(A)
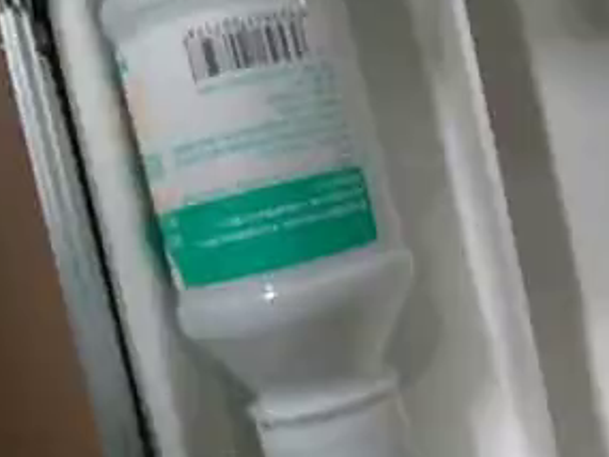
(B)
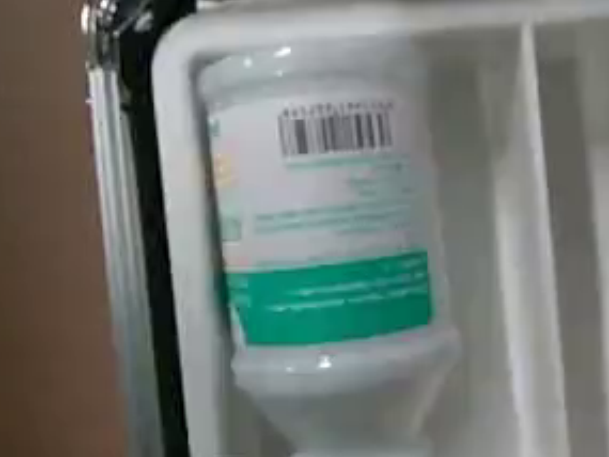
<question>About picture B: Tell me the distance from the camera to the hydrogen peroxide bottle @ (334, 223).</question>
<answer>About 6 inches</answer>
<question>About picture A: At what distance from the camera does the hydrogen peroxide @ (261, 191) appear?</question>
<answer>About 6 inches</answer>
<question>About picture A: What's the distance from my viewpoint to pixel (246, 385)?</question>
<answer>About 6 inches</answer>
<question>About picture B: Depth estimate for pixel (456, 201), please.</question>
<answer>About 7 inches</answer>
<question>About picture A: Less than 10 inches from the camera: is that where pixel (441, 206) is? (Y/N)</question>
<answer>Y</answer>
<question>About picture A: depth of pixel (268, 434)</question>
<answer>About 6 inches</answer>
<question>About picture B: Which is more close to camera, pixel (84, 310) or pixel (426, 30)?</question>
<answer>Pixel (426, 30)</answer>
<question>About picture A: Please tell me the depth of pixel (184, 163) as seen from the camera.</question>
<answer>About 6 inches</answer>
